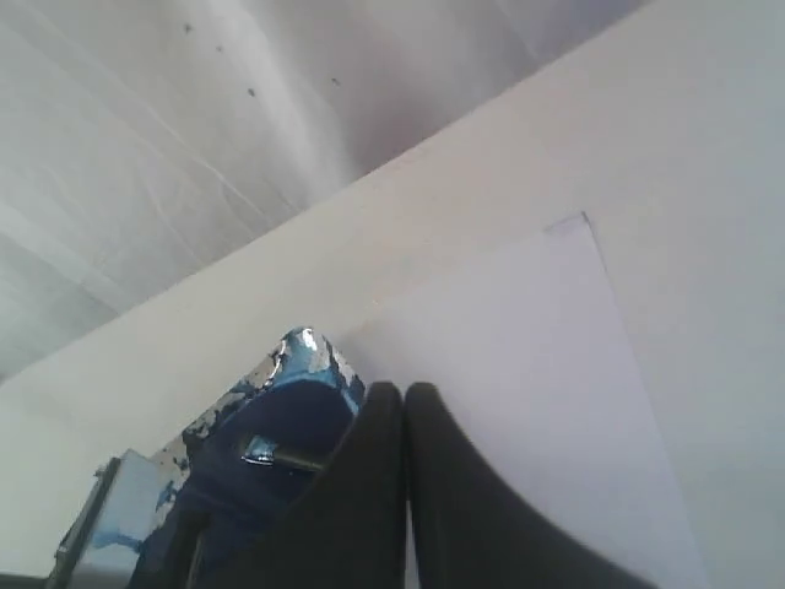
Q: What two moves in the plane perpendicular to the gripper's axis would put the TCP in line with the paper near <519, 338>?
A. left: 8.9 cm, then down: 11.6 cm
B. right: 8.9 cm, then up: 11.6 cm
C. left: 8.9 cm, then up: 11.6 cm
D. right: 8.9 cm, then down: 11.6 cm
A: D. right: 8.9 cm, then down: 11.6 cm
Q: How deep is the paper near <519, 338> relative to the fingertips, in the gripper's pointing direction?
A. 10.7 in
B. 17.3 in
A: A. 10.7 in
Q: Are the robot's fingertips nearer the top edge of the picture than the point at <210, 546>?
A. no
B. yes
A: B. yes
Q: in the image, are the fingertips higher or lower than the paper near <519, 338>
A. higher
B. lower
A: B. lower
